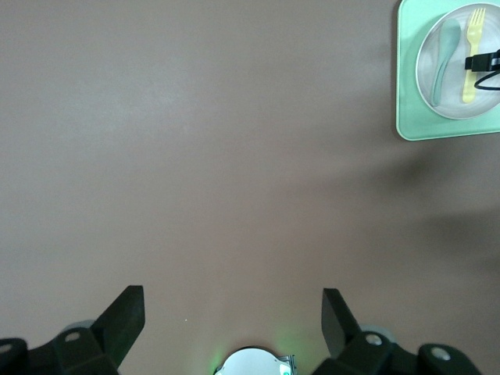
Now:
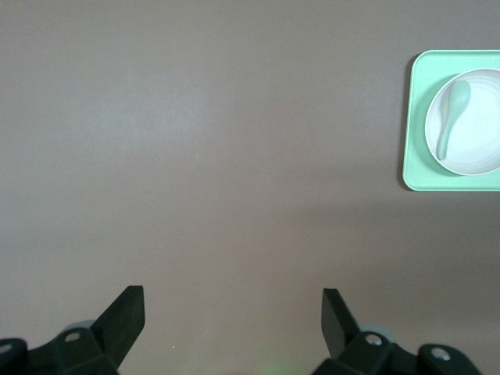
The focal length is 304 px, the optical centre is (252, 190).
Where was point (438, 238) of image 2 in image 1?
[437, 187]
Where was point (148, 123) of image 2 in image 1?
[132, 99]
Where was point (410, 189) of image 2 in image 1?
[405, 140]
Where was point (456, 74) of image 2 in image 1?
[445, 13]
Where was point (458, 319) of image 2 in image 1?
[461, 264]
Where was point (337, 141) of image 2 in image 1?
[327, 98]
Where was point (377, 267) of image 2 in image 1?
[378, 222]
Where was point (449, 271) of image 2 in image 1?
[450, 218]
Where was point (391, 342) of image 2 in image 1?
on the gripper
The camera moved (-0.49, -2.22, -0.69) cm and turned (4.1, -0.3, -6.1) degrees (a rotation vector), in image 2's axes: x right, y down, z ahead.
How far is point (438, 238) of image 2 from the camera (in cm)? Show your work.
In image 1: (437, 187)
Lens distortion: small
Corrected for the turn = (437, 187) rotated by (-4.1, 0.3, 6.1) degrees = (438, 229)
Disparity in y = 229 - 238 = -9 px, too small to triangulate
Depth by eye ≈ 62.8 cm
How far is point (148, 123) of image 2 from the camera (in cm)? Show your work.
In image 1: (132, 99)
Lens distortion: small
Corrected for the turn = (132, 99) rotated by (-4.1, 0.3, 6.1) degrees = (145, 111)
Disparity in y = 111 - 123 = -12 px
Pixels from centre = 111 - 190 = -79 px
Depth = (focal length · move down - pixels from centre · move ahead) / disparity = (304 · (-2.22) - (-79) · (-0.69)) / (-12) = (-674.88 - 54.51) / (-12) = -729.39 / (-12) = 60.8 cm
